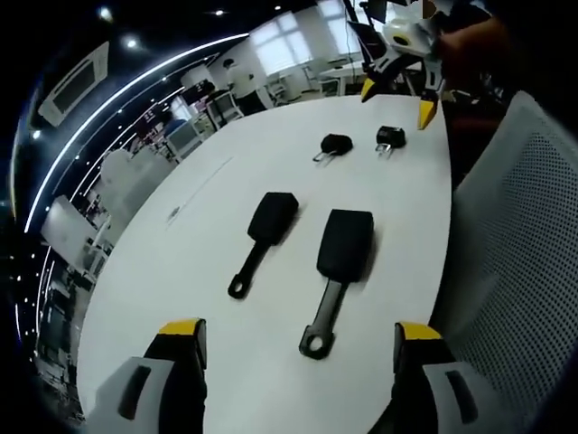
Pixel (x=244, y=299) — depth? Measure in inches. 8.5 in.
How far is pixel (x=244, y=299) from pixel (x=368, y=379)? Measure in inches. 6.5 in.
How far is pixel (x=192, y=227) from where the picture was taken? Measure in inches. 14.1 in.
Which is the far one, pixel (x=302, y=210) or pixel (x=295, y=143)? Pixel (x=295, y=143).
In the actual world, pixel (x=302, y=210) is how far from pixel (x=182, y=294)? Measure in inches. 9.2 in.
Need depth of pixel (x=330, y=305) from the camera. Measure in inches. 6.8 in.
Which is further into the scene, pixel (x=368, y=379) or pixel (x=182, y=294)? Pixel (x=182, y=294).
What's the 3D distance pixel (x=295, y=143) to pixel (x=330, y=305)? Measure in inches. 14.5 in.
